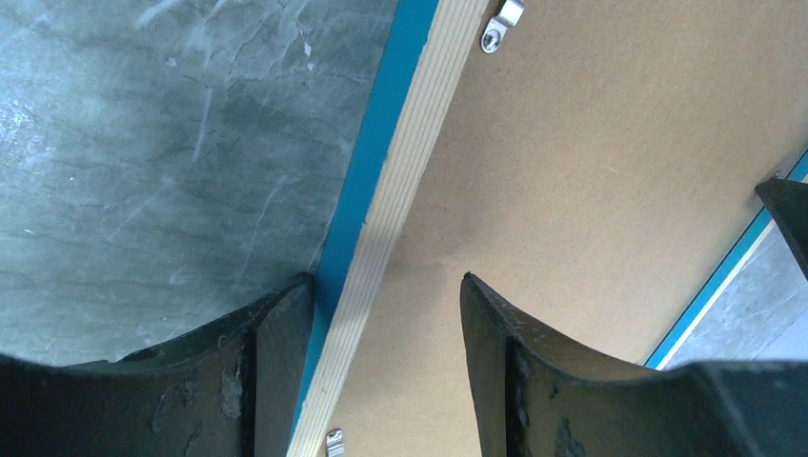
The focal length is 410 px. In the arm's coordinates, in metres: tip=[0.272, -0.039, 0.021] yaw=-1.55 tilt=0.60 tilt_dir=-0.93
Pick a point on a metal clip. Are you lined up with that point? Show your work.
Metal clip: at (503, 21)
Spot straight below the gripper: (386, 279)
Gap right in the image: about 0.041 m
Gap up in the image: about 0.082 m
Image right, in the arm's axes = (cos(yaw), sin(yaw)) = (cos(-1.55), sin(-1.55)) = (0.021, -1.000)
Image up, in the arm's axes = (-sin(yaw), cos(yaw)) = (1.000, 0.021)
Move = gap right * image right + gap up * image up = 0.041 * (0.021, -1.000) + 0.082 * (1.000, 0.021) = (0.083, -0.039) m
New position = tip + move = (0.272, -0.039) + (0.083, -0.039) = (0.355, -0.078) m
Distance to move = sqrt(0.083^2 + (-0.039)^2) = 0.092 m
Lined up (within 0.02 m)? 0.092 >= 0.02, so no
